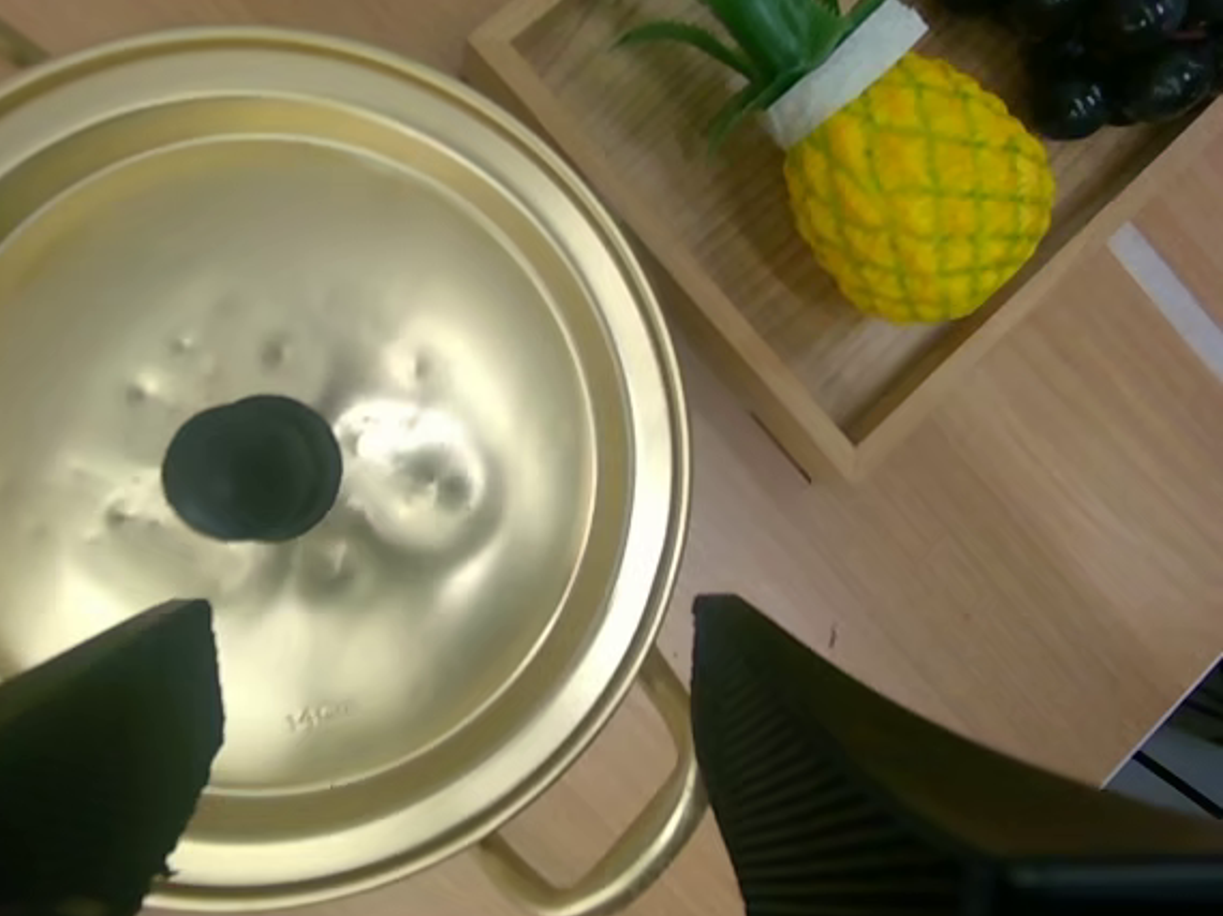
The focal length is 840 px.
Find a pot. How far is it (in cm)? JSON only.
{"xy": [646, 421], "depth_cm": 17.5}
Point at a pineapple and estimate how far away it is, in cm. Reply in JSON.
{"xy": [917, 196], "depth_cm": 19.5}
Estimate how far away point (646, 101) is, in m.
0.240
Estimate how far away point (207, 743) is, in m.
0.118
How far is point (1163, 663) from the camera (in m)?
0.274
